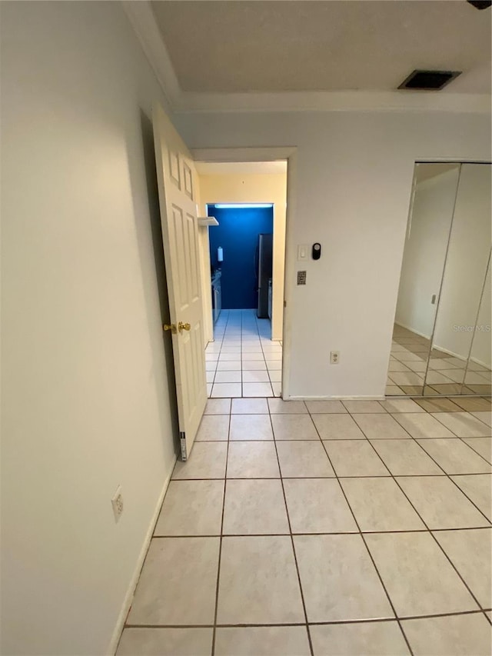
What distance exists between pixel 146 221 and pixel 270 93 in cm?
139

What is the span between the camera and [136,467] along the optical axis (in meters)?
1.19

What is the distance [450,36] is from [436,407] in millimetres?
2645

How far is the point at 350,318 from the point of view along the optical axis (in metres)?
2.33

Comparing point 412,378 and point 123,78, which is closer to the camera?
point 123,78

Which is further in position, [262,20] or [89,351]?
[262,20]

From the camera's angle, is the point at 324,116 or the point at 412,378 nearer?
the point at 324,116

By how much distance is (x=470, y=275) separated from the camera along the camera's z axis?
7.93 ft

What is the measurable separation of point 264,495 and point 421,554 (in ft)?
2.64

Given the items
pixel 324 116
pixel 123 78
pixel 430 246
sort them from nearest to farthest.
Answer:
pixel 123 78, pixel 324 116, pixel 430 246

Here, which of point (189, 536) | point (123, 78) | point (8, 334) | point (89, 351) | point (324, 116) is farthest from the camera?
point (324, 116)

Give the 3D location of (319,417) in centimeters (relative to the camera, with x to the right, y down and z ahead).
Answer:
(66, 80, 227)

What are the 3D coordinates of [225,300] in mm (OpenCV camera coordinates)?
(-533, -725, 6621)

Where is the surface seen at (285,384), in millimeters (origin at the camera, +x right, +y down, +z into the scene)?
(387, 555, 2469)

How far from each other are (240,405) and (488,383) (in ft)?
8.64

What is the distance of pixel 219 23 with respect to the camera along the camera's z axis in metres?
1.25

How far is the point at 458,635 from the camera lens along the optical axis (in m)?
0.97

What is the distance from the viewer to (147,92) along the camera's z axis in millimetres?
1400

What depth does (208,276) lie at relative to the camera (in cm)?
406

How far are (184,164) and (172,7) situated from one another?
0.68 meters

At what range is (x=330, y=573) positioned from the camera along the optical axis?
1.16 metres

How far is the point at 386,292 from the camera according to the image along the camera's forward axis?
89.5 inches

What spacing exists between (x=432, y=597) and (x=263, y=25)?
2.75m
